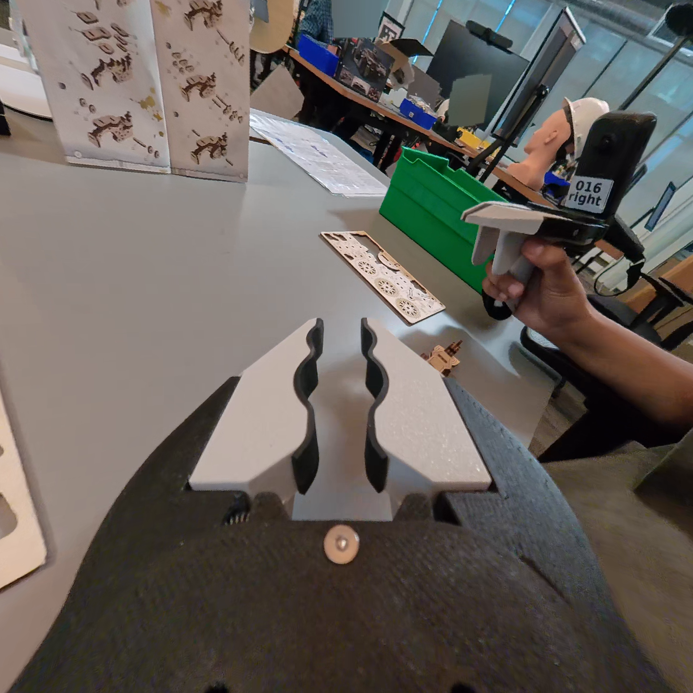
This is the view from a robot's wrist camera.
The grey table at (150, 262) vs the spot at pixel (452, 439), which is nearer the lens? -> The spot at pixel (452, 439).
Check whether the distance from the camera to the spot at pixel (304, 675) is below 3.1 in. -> Yes.
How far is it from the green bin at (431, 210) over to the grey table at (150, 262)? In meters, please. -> Roughly 0.400 m.
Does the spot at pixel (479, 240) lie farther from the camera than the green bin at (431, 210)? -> No.
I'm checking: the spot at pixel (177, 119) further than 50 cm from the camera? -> No.
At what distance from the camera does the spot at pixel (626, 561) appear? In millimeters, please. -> Roughly 184 mm.
